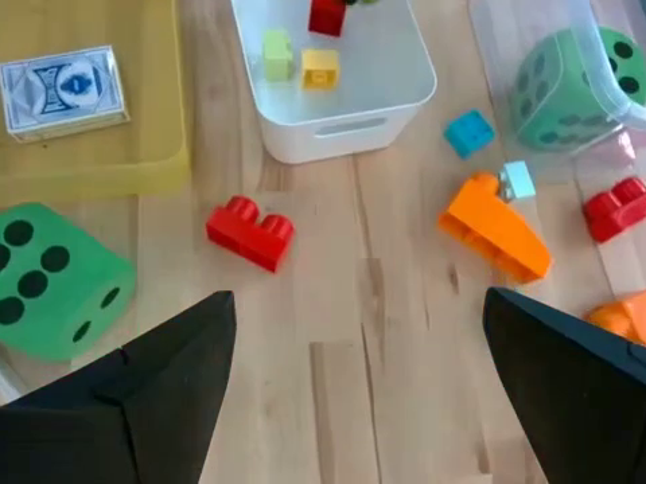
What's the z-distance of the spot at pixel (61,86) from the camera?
I'd say 14.2 in.
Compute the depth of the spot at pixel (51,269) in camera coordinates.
Close to 10.5 in.
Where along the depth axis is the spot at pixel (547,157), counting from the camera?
Roughly 15.3 in from the viewpoint.
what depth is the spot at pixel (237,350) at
13.4 in, roughly.
